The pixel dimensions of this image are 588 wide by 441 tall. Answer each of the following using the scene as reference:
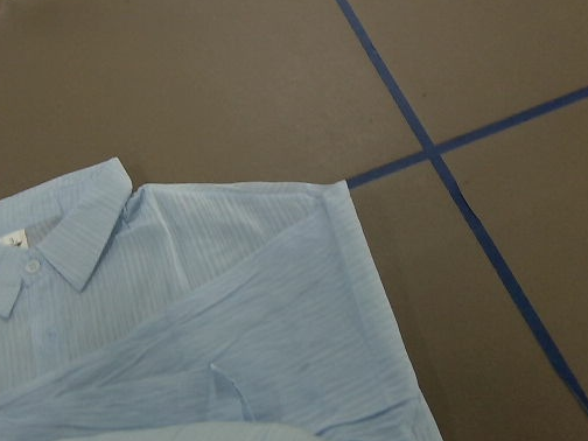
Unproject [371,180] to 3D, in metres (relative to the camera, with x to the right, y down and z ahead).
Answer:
(0.066, -0.034, 0.461)

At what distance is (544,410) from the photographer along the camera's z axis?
0.366 meters

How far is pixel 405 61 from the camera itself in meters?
0.514

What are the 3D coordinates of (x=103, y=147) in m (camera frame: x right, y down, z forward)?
(-0.184, -0.071, 0.513)

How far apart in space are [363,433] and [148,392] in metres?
0.158

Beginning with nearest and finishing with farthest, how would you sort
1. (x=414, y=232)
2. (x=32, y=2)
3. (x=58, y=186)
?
(x=414, y=232) → (x=58, y=186) → (x=32, y=2)

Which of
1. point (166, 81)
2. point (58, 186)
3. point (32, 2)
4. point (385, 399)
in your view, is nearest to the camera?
point (385, 399)

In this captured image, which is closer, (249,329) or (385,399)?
(385,399)

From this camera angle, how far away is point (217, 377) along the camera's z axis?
1.307 ft

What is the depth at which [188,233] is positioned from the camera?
0.455 metres

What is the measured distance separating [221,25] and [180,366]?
35.7 cm

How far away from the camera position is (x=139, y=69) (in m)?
0.553

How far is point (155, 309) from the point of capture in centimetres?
42.8

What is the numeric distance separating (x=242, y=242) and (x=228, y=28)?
252 millimetres

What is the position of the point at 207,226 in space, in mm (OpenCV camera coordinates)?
(-74, 5, 456)

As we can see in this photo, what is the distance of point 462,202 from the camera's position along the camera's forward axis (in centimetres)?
44.1

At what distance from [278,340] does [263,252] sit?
7.3cm

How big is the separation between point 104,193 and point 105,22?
0.227m

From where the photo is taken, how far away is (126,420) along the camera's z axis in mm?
391

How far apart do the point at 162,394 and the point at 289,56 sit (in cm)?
33.6

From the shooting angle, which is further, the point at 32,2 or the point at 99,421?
the point at 32,2

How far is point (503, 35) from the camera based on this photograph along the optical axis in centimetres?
51.3

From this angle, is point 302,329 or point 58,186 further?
point 58,186
